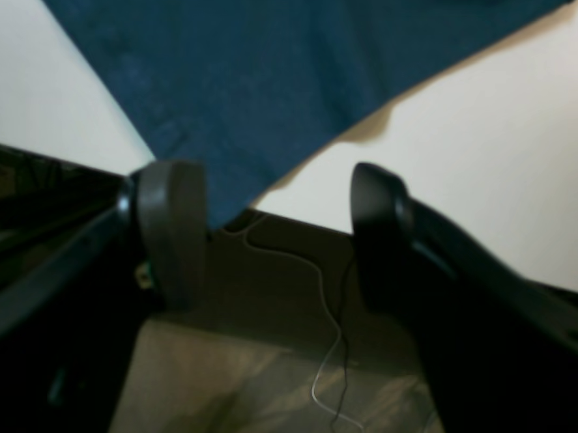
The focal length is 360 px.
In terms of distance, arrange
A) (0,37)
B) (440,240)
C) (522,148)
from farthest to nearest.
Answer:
(522,148), (0,37), (440,240)

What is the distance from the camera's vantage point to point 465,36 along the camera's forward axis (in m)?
0.162

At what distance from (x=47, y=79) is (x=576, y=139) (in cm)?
24.5

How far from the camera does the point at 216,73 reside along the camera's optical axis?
152 mm

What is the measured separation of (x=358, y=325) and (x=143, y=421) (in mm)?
671

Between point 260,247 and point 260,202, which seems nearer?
point 260,202

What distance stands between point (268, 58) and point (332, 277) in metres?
0.872

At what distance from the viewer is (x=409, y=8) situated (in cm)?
15.6

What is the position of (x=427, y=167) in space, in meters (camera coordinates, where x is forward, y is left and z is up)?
(0.173, -0.066, 0.024)

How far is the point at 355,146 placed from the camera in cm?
16.7

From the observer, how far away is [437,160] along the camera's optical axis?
173 millimetres

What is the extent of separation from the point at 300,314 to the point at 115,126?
35.56 inches

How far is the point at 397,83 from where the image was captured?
162 mm

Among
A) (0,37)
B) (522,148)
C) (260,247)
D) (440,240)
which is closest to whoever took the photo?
(440,240)

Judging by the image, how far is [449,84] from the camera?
0.167 m

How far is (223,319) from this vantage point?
967mm

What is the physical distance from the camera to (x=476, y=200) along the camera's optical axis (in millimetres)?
179

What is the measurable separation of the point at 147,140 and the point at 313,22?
0.287ft

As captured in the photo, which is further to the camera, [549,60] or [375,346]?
[375,346]

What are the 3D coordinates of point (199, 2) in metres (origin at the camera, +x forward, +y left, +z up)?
(0.146, 0.037, 0.089)

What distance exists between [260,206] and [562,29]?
161mm

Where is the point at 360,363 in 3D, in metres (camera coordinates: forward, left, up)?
(1.053, -0.206, -0.429)

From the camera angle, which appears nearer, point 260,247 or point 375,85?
point 375,85
